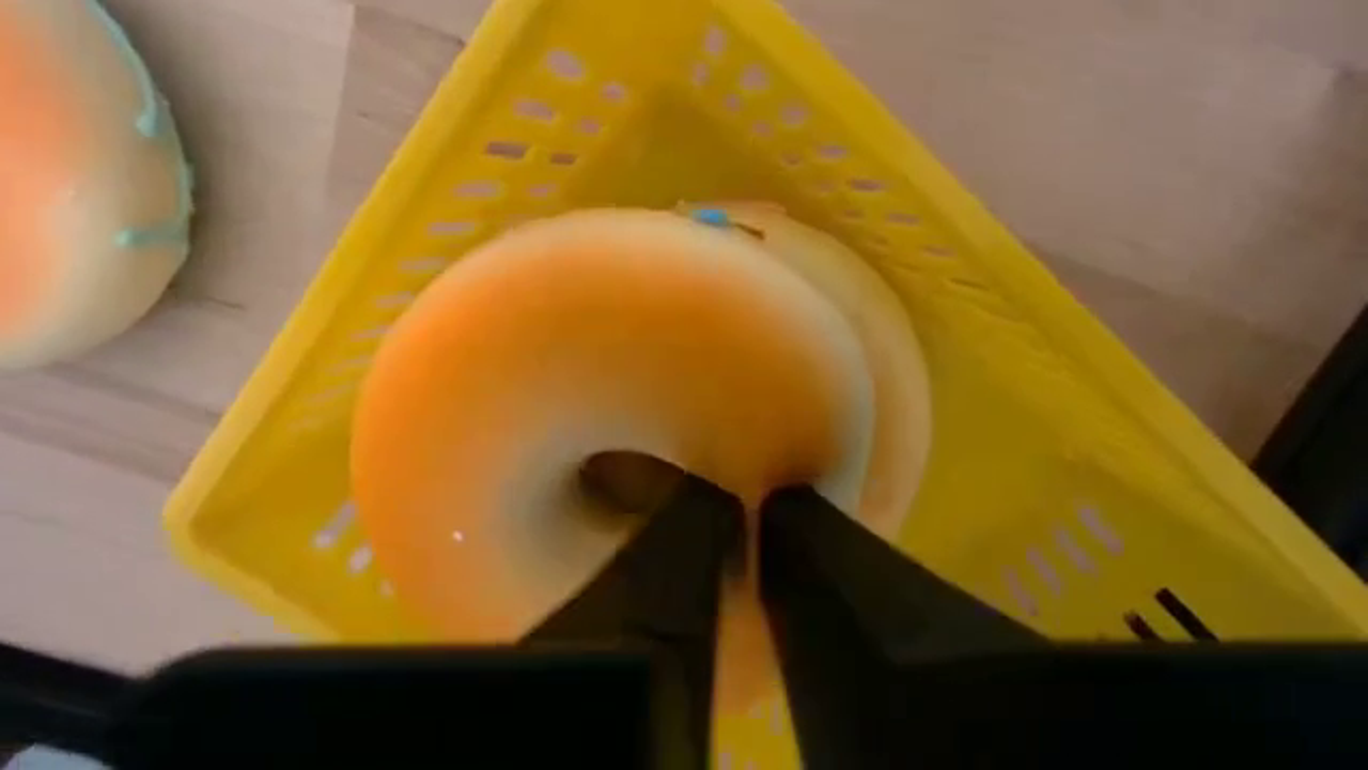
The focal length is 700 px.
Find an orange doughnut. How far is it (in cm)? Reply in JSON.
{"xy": [620, 407], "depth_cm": 9.3}
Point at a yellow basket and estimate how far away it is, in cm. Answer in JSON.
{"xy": [1027, 448], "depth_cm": 15.3}
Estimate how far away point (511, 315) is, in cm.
9.0
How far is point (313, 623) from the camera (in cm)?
10.6
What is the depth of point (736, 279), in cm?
8.9
